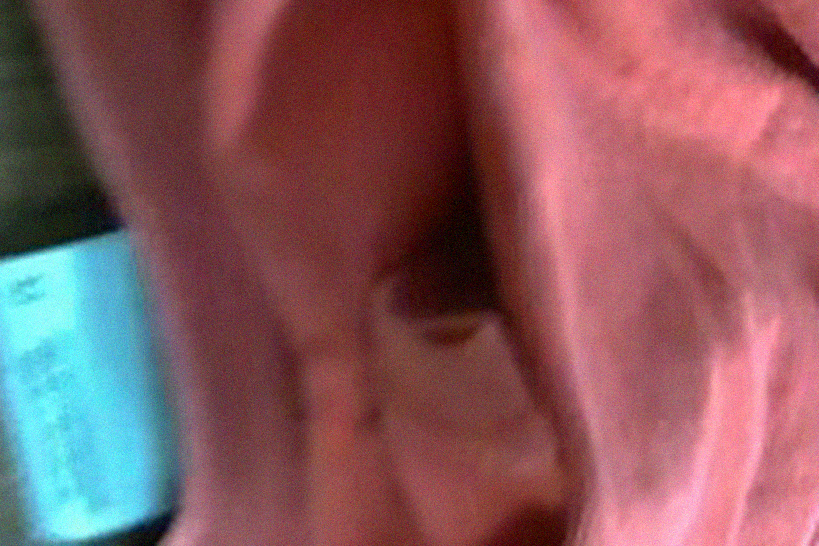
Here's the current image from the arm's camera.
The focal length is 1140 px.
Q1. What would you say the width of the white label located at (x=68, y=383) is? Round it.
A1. 2 cm

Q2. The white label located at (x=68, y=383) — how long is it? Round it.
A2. 3 cm

